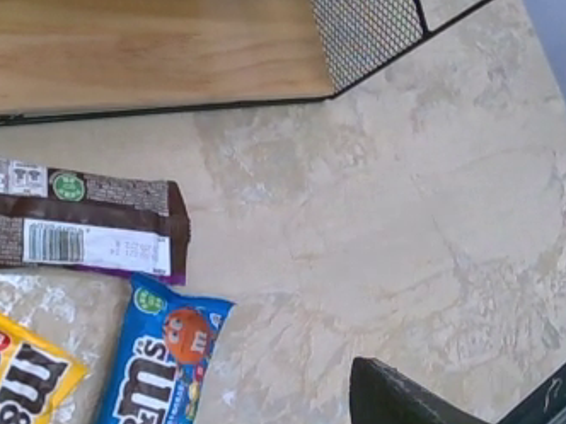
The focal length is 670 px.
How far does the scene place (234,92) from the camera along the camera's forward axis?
41.7 cm

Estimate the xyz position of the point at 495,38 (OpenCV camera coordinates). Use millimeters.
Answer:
(182, -150, 618)

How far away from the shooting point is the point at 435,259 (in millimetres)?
507

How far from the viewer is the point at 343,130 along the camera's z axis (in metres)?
0.484

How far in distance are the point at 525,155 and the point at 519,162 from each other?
0.48 inches

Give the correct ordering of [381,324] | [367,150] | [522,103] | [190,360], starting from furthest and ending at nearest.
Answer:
1. [522,103]
2. [367,150]
3. [381,324]
4. [190,360]

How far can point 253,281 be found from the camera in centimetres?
40.8

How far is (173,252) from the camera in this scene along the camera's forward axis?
369 mm

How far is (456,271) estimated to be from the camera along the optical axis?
0.517m

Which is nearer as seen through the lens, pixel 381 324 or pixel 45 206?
pixel 45 206

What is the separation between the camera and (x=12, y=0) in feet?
1.135

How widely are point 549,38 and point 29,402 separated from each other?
0.610m

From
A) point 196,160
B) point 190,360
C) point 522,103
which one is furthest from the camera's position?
point 522,103

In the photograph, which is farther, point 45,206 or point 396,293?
point 396,293

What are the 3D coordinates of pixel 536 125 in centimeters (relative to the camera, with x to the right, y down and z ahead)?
(22.0, -7.5, 62.3)

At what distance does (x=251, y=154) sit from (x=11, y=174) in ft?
0.521

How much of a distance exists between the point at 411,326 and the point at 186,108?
21.9 cm

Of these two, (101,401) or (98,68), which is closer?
(101,401)

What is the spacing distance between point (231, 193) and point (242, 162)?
2.4 centimetres

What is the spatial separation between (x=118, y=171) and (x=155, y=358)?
0.362 ft

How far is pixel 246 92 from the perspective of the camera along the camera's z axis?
0.422 metres

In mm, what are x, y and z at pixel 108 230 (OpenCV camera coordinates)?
(-93, 10, 345)

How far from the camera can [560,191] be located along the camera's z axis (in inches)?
24.42
